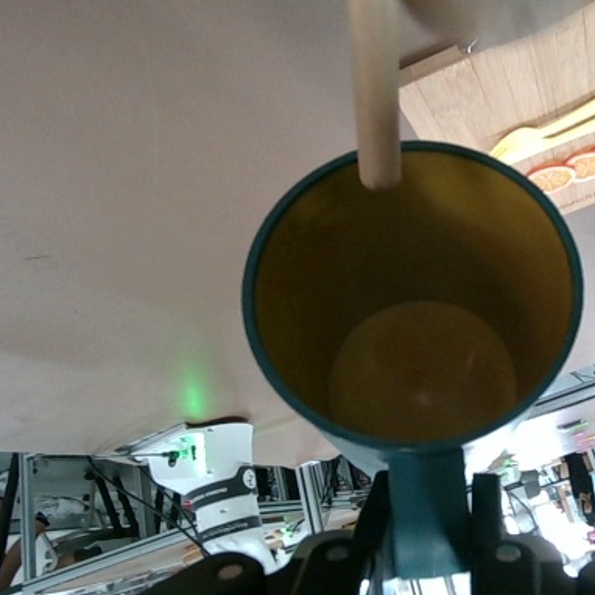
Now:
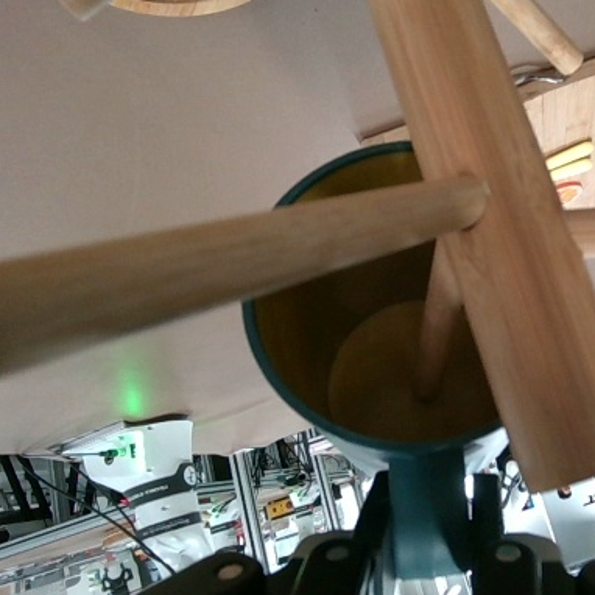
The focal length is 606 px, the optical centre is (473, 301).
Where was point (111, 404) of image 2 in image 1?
[172, 402]
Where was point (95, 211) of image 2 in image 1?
[119, 160]
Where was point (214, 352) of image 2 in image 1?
hidden
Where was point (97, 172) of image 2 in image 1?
[113, 110]
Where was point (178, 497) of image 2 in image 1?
[237, 500]
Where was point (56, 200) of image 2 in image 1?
[77, 145]
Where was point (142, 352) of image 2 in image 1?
[191, 340]
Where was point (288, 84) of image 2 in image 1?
out of view
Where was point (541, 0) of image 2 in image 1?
out of view
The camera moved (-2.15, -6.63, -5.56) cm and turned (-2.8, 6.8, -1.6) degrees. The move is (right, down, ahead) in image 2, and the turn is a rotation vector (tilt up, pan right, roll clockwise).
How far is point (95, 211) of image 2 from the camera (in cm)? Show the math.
In image 1: (119, 160)
Lens distortion: small
Without the rotation = (119, 160) rotated by (2.8, -6.8, 1.6) degrees = (14, 103)
Disparity in y = 103 - 211 = -108 px
Pixels from centre = 103 - 301 = -198 px
Depth = (focal length × move down - pixels from centre × move ahead) / disparity = (606 × (-6.63) - (-198) × (-5.56)) / (-108) = (-4017.78 - 1100.88) / (-108) = -5118.66 / (-108) = 47.4 cm
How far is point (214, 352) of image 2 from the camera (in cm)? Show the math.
In image 1: hidden, so can't triangulate
Depth by eye ≈ 89.3 cm
